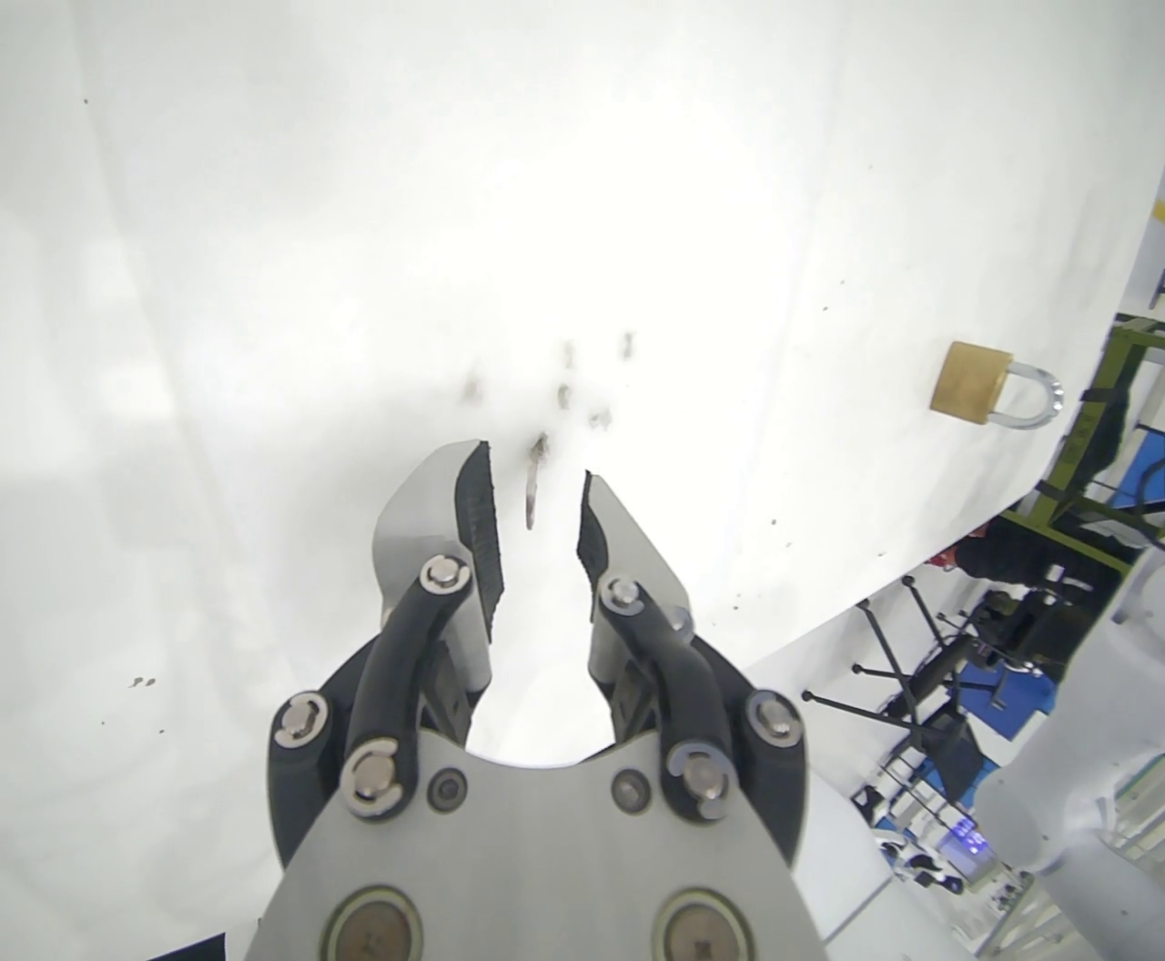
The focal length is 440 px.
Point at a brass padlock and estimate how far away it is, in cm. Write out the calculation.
Pixel: (968, 389)
Edge pixels: (991, 421), (1012, 355)
Apparent span = √((1012 − 991)² + (421 − 355)²) = 69 px
True span ≈ 4.0 cm
Distance from the camera = focal length × true span / apparent span = 440 × 4.0 / 69 = 25.5 cm
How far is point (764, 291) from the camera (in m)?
0.170
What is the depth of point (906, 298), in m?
0.216
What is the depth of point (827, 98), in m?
0.144
